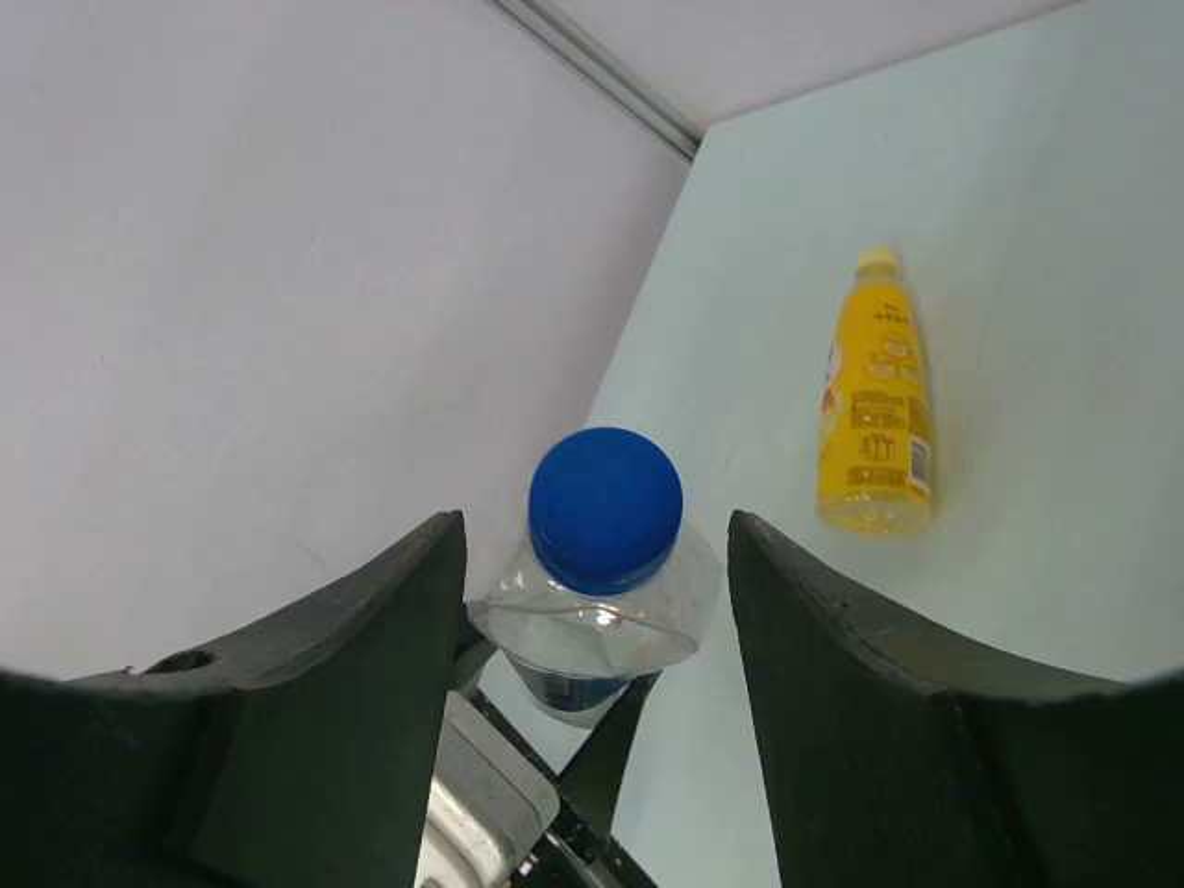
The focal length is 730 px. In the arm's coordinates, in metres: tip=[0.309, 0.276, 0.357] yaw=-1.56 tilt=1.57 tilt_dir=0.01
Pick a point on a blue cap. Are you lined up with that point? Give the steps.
Blue cap: pixel (605, 491)
Where the gripper would land if lowered vertically: (594, 530)
Offset right in the image ~ 0.013 m
Offset up in the image ~ -0.001 m
Image right, in the arm's axes = (cos(yaw), sin(yaw)) = (cos(-1.56), sin(-1.56)) = (0.011, -1.000)
Image up, in the arm's axes = (-sin(yaw), cos(yaw)) = (1.000, 0.011)
Move = offset right * image right + offset up * image up = 0.013 * (0.011, -1.000) + (-0.001) * (1.000, 0.011) = (-0.001, -0.013) m
Target = tip + move = (0.309, 0.276) + (-0.001, -0.013) = (0.308, 0.263) m
Length of the move = sqrt((-0.001)**2 + (-0.013)**2) = 0.013 m
Lined up (within 0.02 m)? 0.013 < 0.02, so yes
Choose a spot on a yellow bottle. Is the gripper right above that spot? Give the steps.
Yellow bottle: pixel (877, 439)
Where the gripper would land if lowered vertically: (594, 530)
Offset right in the image ~ -0.054 m, after correcting for the viewing angle (in raw pixels, the point is right of the landing spot)
Offset up in the image ~ 0.200 m
Image right, in the arm's axes = (cos(yaw), sin(yaw)) = (cos(-1.56), sin(-1.56)) = (0.011, -1.000)
Image up, in the arm's axes = (-sin(yaw), cos(yaw)) = (1.000, 0.011)
Move = offset right * image right + offset up * image up = -0.054 * (0.011, -1.000) + 0.200 * (1.000, 0.011) = (0.199, 0.056) m
Target = tip + move = (0.309, 0.276) + (0.199, 0.056) = (0.508, 0.332) m
Length of the move = sqrt(0.199**2 + 0.056**2) = 0.207 m
Lined up (within 0.02 m)? 0.207 >= 0.02, so no
